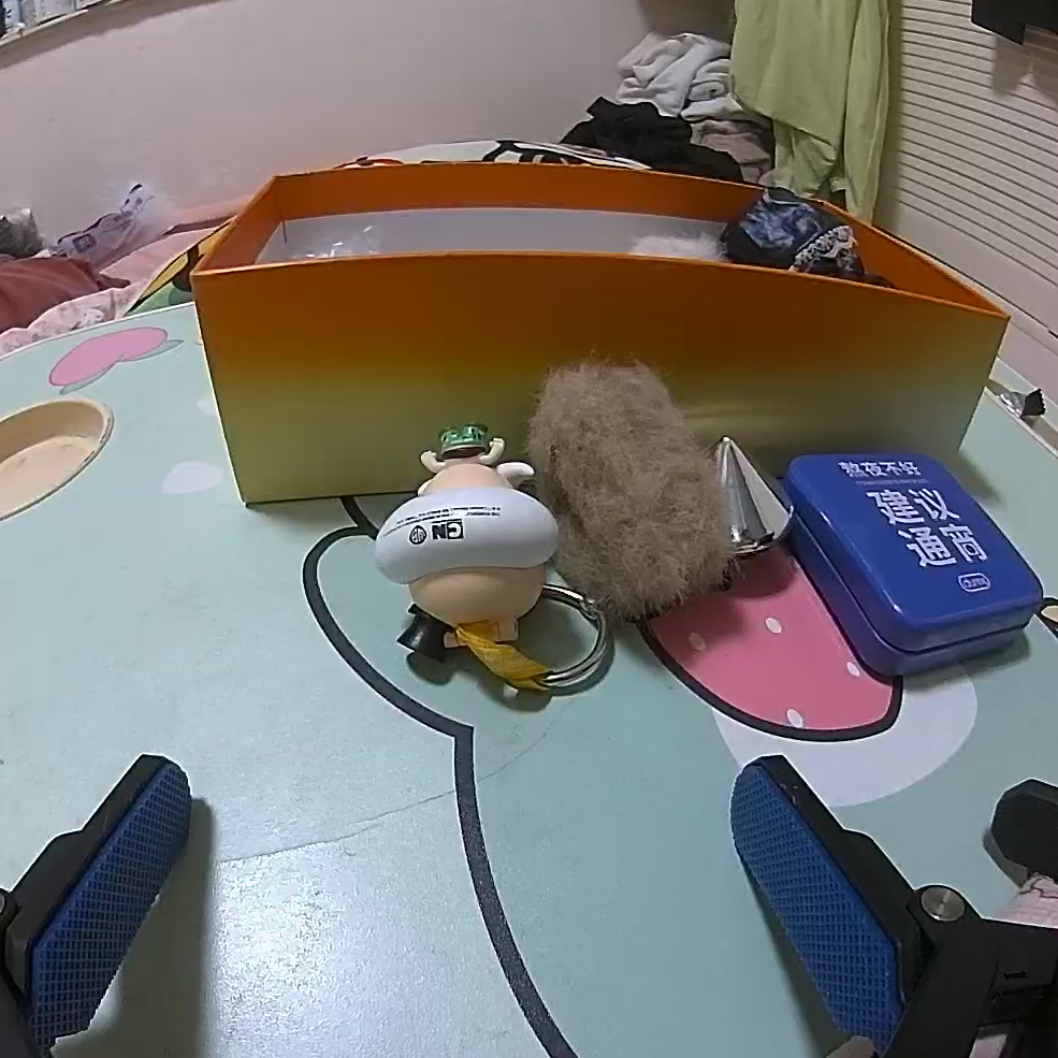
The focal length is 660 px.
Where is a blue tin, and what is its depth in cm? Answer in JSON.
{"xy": [923, 581], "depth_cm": 13.6}
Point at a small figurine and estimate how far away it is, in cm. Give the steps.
Position in the image: (469, 548)
Edge pixels: (375, 544), (549, 559)
Size in the image = sqrt((549 - 375)^2 + (559 - 544)^2) = 175 px
Physical size ≈ 3.5 cm
Distance from the camera = focal length * physical size / size in the image = 660 * 3.5 / 175 = 13.2 cm
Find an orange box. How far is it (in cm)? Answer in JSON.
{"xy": [374, 310], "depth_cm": 15.1}
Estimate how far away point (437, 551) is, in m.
0.127
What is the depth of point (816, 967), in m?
0.076
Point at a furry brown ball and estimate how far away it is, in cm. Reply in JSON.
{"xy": [631, 490], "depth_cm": 13.2}
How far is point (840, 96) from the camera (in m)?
0.854
